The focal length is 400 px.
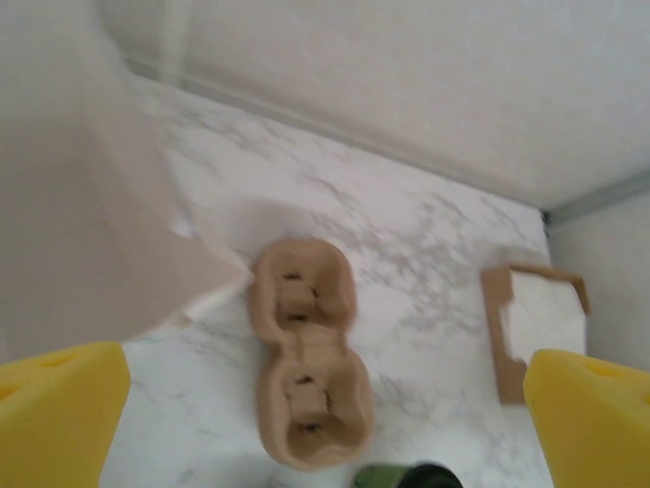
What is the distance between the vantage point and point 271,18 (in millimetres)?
432

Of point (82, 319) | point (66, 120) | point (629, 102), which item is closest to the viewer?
point (66, 120)

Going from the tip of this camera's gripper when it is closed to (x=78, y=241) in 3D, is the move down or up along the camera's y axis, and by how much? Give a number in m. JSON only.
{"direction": "up", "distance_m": 0.031}

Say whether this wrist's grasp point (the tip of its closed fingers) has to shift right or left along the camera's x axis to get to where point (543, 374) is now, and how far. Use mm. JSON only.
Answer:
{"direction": "right", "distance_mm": 48}

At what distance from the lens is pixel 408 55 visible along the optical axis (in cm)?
47.3

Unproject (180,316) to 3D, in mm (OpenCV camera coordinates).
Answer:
(-59, 30, 162)

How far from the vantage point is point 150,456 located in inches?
14.11

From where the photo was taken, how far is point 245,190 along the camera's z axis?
0.495m

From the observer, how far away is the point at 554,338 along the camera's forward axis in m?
0.639

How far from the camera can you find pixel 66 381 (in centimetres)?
7.4

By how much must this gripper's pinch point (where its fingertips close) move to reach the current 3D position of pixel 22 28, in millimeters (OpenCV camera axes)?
(-190, -164, 153)

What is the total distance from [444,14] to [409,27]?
0.123ft

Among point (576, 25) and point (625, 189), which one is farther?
point (625, 189)

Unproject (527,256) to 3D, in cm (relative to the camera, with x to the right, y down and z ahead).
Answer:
(37.8, 2.7, 73.3)

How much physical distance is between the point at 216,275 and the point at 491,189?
2.248 ft

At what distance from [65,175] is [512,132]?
59.8 centimetres

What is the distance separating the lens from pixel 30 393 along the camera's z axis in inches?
2.66

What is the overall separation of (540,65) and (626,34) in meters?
0.084

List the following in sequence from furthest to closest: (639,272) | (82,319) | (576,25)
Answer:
(639,272), (576,25), (82,319)

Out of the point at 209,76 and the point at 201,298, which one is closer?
the point at 201,298

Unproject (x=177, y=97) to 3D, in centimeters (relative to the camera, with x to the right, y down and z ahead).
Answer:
(-18.2, -18.0, 49.2)

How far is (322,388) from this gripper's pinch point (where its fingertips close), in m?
0.341

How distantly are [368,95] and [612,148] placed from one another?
1.394ft

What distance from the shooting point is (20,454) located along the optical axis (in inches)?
2.53

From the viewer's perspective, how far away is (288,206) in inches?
20.37

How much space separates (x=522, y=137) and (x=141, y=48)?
554mm

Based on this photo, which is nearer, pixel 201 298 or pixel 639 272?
pixel 201 298
